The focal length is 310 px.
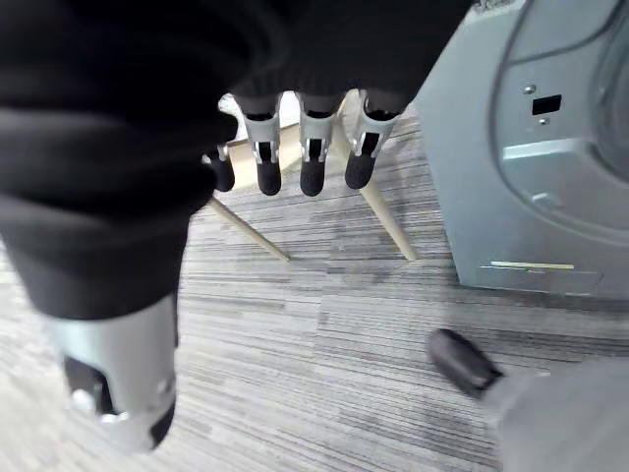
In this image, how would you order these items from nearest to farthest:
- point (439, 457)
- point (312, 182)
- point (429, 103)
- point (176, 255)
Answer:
point (176, 255) < point (312, 182) < point (429, 103) < point (439, 457)

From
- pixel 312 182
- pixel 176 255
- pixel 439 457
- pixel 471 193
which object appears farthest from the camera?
pixel 439 457

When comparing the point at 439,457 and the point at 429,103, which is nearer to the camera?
the point at 429,103

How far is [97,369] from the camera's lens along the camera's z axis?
6.8cm

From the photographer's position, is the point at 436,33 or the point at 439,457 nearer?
the point at 436,33

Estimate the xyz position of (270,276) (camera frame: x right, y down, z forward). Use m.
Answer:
(-0.100, 0.063, 0.835)

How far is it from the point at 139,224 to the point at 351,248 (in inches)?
27.81

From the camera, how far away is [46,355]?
46.85 inches

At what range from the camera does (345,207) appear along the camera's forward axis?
798 mm

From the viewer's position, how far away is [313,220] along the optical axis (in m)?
0.834

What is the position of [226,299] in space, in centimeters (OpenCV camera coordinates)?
(-23.2, 13.1, 88.1)

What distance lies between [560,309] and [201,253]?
0.910 metres

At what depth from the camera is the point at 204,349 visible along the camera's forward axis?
856mm

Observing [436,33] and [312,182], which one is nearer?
[436,33]

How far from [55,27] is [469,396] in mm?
604

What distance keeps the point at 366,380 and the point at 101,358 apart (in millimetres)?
635

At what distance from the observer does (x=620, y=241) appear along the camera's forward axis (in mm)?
347

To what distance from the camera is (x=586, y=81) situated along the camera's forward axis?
20.0 cm

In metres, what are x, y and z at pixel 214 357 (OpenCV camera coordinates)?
(-0.251, 0.280, 0.832)

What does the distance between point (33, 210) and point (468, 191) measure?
366 mm

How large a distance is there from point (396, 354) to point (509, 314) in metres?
0.217

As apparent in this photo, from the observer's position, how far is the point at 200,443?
2.495 feet

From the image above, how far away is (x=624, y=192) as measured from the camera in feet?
0.907
